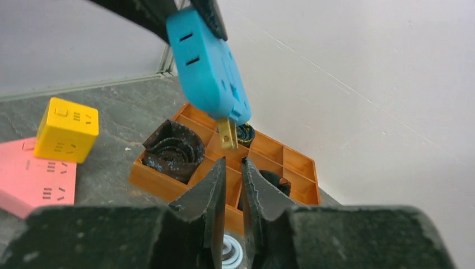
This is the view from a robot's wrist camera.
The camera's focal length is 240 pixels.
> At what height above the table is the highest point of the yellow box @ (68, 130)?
About 9.7 centimeters.
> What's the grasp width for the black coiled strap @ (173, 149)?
About 9.1 centimeters.
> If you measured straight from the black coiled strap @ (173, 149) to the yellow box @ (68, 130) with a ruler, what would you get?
About 16.5 centimeters.
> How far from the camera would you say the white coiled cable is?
About 35.1 centimeters.
